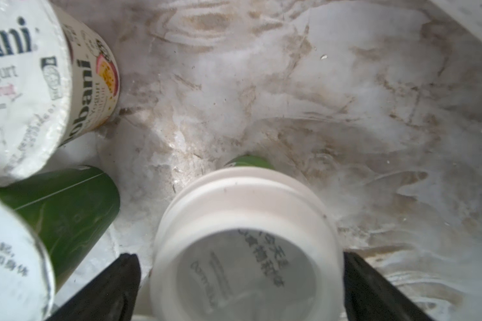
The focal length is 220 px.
**Question:** Is my end effector aligned on the crowding green-sided cup near (69, 202) inside 5 cm?
**Answer:** nope

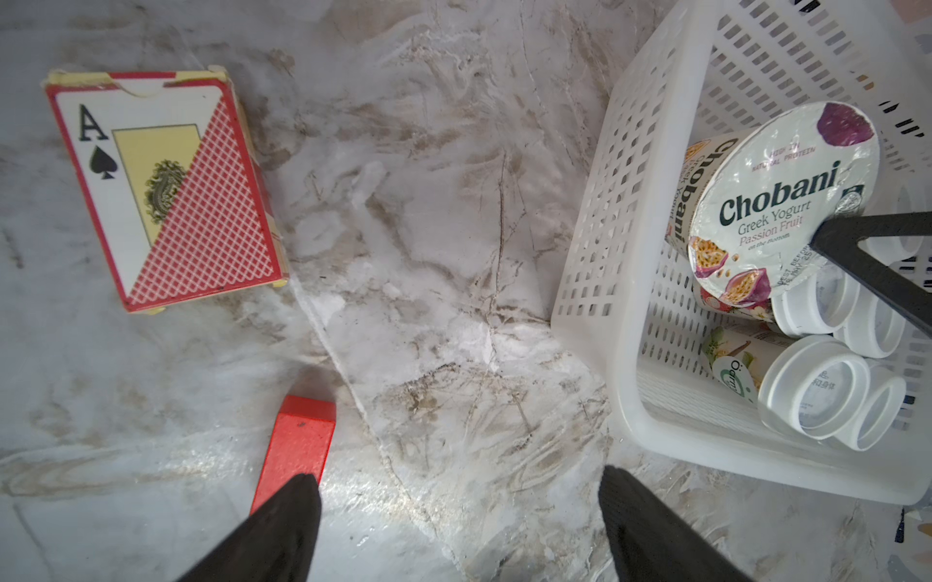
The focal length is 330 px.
**Question:** Is my end effector aligned on the basket near (595, 281) inside 3 cm?
**Answer:** nope

